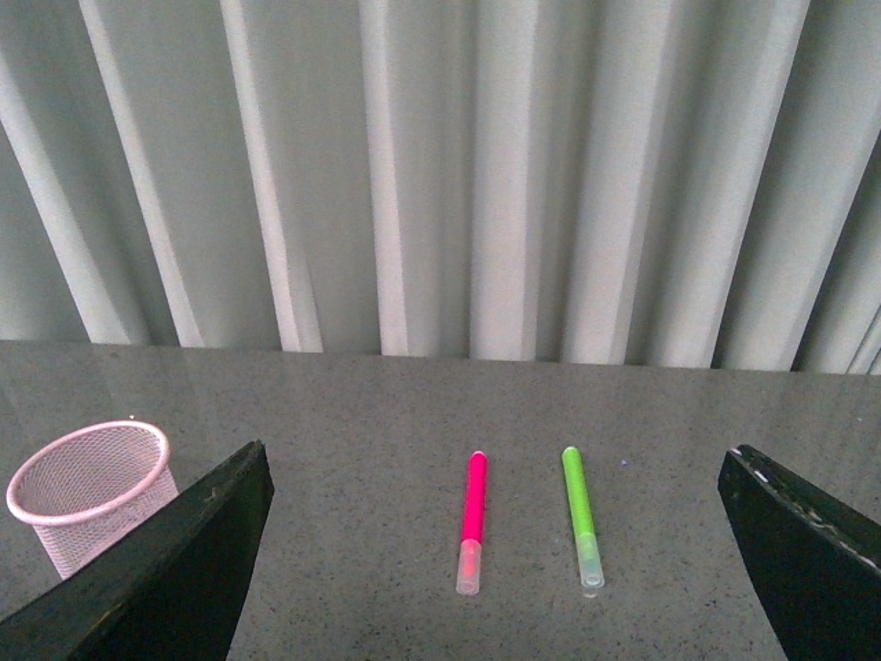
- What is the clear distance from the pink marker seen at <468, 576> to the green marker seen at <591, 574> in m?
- 0.065 m
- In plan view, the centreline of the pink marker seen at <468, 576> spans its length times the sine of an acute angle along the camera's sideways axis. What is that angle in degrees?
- 7 deg
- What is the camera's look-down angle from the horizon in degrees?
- 28 deg
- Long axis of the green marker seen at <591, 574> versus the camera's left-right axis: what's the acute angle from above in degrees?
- 86 deg
